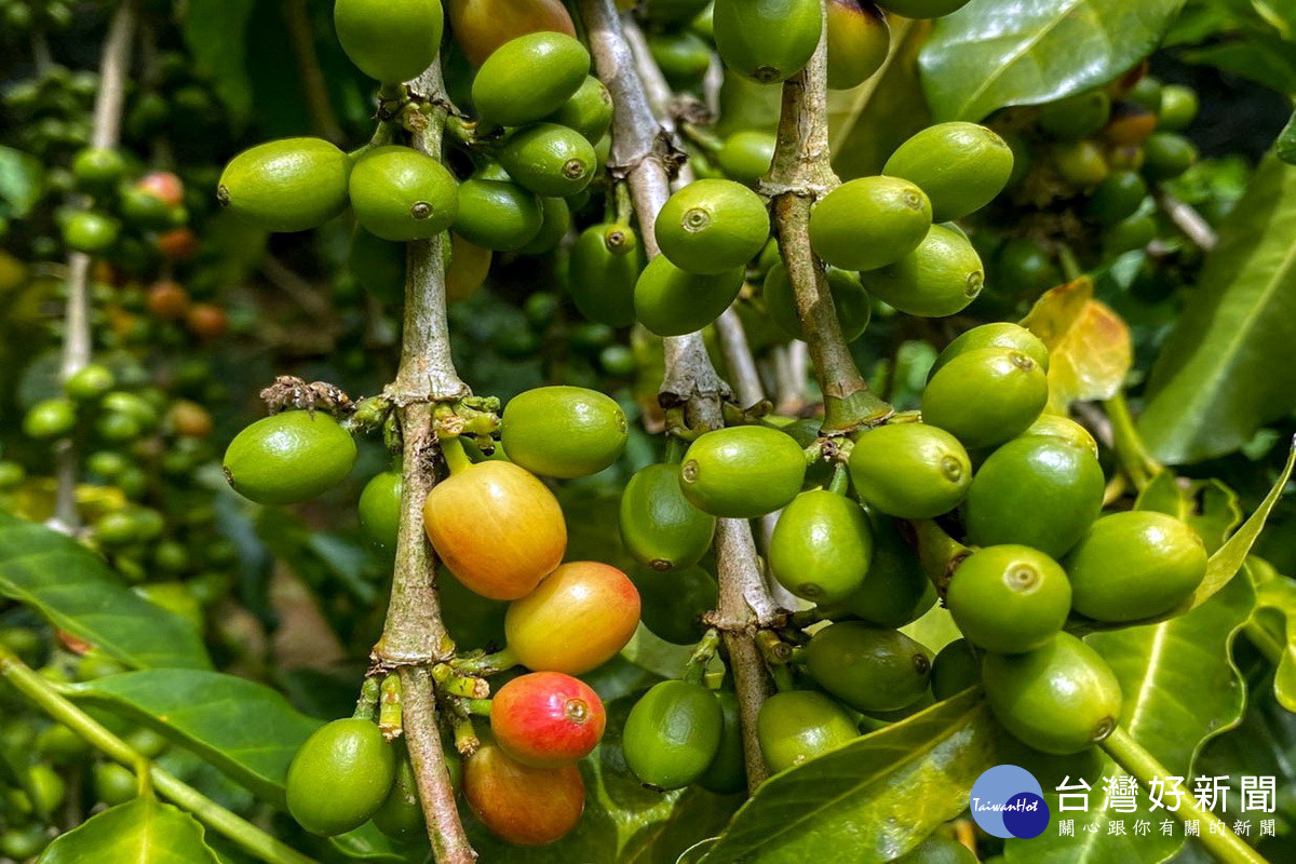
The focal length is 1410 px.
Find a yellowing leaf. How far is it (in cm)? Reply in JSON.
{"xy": [1080, 343], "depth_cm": 23.9}
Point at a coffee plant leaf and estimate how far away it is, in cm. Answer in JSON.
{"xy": [213, 719], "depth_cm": 19.5}
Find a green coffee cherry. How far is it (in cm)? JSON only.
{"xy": [1054, 694], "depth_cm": 13.8}
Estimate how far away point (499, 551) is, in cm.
15.1
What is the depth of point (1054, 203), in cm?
26.9
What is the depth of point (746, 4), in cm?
15.3
